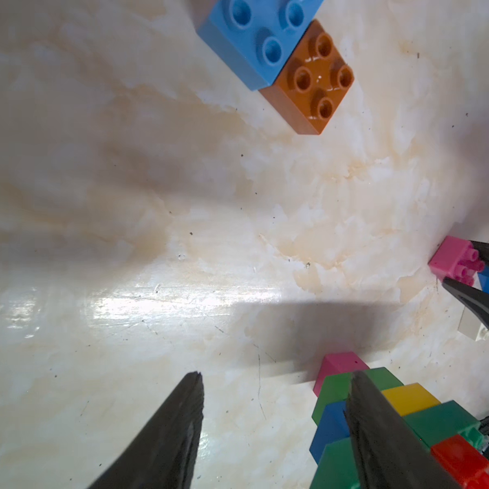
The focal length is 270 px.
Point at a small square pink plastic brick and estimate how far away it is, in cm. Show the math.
Position in the image: (455, 262)
Opposite edges: (449, 276), (471, 243)
Size in the image = sqrt((471 - 449)**2 + (276 - 243)**2) = 40 px
Actual size ~ 3.2 cm
Distance = focal length * actual size / size in the image = 270 * 3.2 / 40 = 21.6 cm
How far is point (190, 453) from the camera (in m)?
0.085
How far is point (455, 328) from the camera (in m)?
0.302
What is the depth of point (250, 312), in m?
0.162
